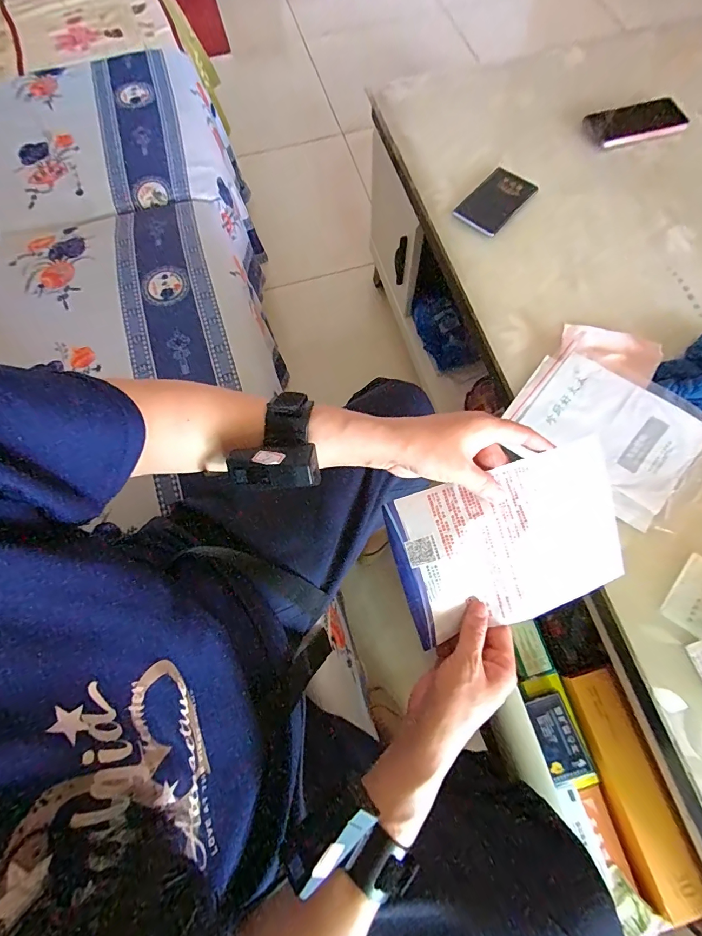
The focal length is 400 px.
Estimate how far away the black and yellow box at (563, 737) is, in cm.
54.3
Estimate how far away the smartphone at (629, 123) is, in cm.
68.8
